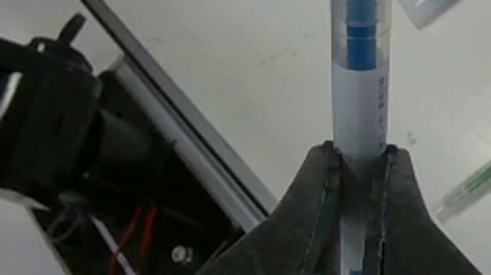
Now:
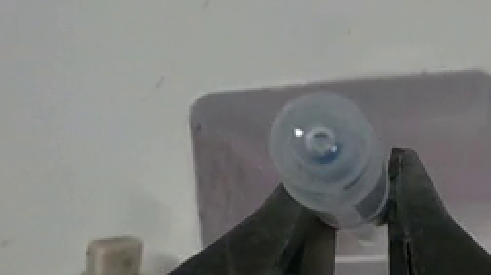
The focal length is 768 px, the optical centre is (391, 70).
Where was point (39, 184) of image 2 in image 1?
out of view
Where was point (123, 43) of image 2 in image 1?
out of view
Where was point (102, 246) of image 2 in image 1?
out of view
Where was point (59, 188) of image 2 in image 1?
out of view
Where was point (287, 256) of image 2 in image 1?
on the gripper
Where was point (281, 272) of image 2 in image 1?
on the gripper
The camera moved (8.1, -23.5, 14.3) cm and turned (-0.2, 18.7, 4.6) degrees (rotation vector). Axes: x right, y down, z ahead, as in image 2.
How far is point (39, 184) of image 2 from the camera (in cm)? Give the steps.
In image 1: out of view, so can't triangulate
Depth by eye ~ 37.8 cm
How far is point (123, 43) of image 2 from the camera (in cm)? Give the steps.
In image 1: out of view, so can't triangulate
Depth by eye ~ 40.2 cm
